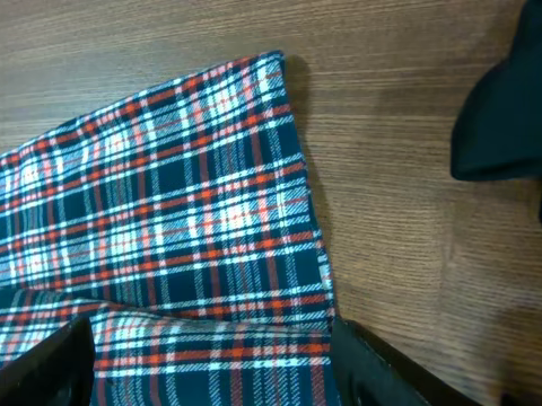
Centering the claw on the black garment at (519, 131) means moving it 4in right and 2in up.
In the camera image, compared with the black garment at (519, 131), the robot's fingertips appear lower.
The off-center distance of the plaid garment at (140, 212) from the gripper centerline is 2in left.
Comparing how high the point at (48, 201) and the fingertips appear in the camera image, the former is higher.
